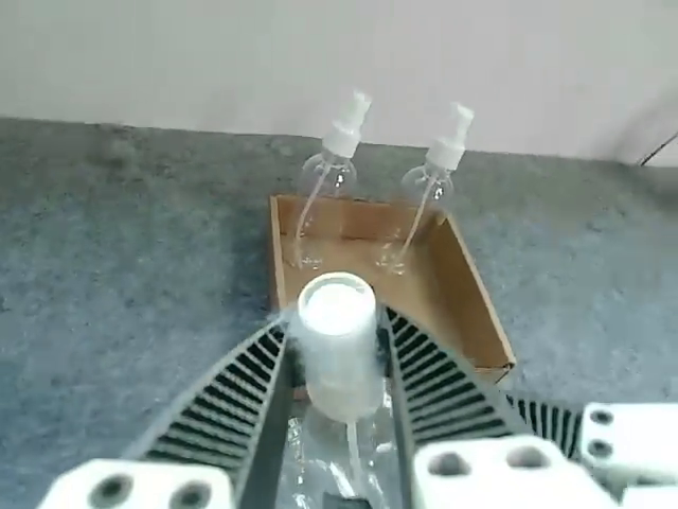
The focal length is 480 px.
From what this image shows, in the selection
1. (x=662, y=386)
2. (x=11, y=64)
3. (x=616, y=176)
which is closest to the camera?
(x=662, y=386)

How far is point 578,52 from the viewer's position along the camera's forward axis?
61.8 centimetres

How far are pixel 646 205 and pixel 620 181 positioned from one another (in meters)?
0.048

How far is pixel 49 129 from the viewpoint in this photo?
1.563 ft

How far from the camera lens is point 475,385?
9.9cm

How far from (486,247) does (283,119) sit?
0.295 metres

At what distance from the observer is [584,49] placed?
2.019 ft

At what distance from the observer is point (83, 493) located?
0.071m

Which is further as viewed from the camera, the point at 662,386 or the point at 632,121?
the point at 632,121

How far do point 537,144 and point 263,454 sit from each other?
735 mm

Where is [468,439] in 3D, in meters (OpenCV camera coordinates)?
(0.023, 0.033, 0.086)

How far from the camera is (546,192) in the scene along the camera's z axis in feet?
2.003

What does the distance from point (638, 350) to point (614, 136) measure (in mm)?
410

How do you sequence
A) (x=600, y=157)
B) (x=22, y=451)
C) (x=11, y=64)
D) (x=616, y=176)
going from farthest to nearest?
(x=600, y=157) > (x=616, y=176) > (x=11, y=64) > (x=22, y=451)

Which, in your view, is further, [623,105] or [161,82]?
[623,105]

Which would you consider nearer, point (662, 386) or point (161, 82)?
point (662, 386)

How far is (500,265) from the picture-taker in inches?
19.94

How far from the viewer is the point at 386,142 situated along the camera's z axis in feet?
2.185

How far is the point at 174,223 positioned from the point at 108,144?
121 mm

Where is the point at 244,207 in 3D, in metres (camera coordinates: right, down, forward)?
(-0.091, -0.046, 0.468)

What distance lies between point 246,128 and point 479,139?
0.333 m

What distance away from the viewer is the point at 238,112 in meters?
0.585

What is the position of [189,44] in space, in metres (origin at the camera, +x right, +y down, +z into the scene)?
(-0.157, -0.224, 0.511)
